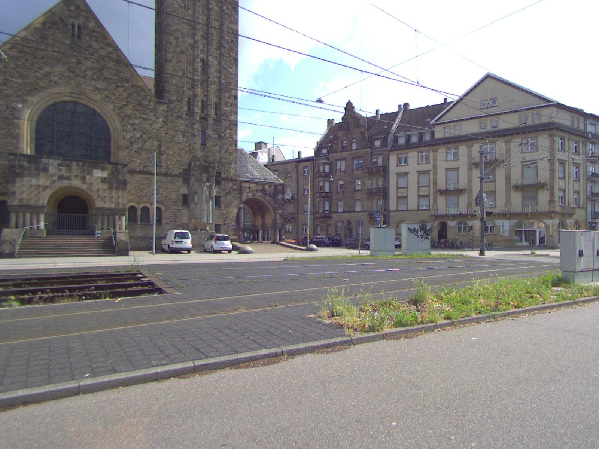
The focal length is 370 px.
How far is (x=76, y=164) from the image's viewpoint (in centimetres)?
2780

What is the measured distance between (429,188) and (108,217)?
1790 inches

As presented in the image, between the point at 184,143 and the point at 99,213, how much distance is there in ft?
33.3

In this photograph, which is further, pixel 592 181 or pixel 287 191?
pixel 287 191

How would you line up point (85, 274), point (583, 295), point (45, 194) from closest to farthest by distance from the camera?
1. point (583, 295)
2. point (85, 274)
3. point (45, 194)

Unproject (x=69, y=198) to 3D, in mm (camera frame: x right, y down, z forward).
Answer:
(-18635, -2065, 30380)

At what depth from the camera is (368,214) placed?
207 feet

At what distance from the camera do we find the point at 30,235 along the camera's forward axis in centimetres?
2615

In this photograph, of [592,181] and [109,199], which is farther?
[592,181]

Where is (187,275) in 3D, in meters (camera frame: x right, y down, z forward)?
(-3.37, 1.48, 11.14)

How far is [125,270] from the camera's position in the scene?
12942mm

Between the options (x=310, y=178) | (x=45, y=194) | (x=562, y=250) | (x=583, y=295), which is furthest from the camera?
(x=310, y=178)

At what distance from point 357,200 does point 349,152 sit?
8459 millimetres

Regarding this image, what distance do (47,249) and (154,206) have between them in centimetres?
1030

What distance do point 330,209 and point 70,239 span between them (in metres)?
46.5

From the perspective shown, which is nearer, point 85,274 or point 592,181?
point 85,274

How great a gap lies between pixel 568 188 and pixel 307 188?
4113 cm

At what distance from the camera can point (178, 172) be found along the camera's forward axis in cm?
3486

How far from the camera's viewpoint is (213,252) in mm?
28582

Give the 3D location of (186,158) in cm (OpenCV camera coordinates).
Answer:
(-1068, -600, 3528)

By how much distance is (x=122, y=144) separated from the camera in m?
32.6

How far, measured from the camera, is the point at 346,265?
14.6 meters

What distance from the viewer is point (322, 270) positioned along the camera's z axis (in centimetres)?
1187
